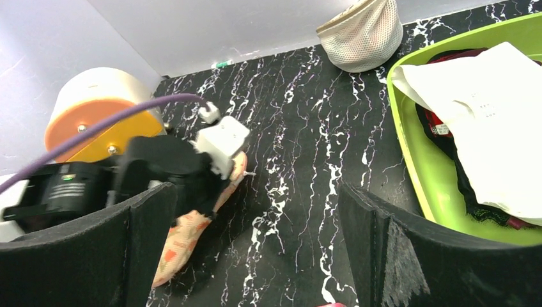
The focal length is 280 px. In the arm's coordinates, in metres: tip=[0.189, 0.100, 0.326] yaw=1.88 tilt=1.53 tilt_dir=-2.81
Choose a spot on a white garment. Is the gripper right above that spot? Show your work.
White garment: at (479, 91)
Where the gripper would land: (364, 293)
Error right in the picture: about 0.203 m
Error up in the picture: about 0.187 m
Picture right, in the arm's axes = (cos(yaw), sin(yaw)) = (cos(1.88), sin(1.88)) = (-0.304, 0.953)
Picture up, in the arm's axes = (-sin(yaw), cos(yaw)) = (-0.953, -0.304)
Move = error right * picture right + error up * picture up = 0.203 * (-0.304, 0.953) + 0.187 * (-0.953, -0.304) = (-0.240, 0.137) m
Goal = tip + move = (0.189, 0.100) + (-0.240, 0.137) = (-0.051, 0.237) m
Distance to move = sqrt((-0.240)^2 + 0.137^2) = 0.276 m
Lined up (within 0.02 m)? 0.276 >= 0.02, so no
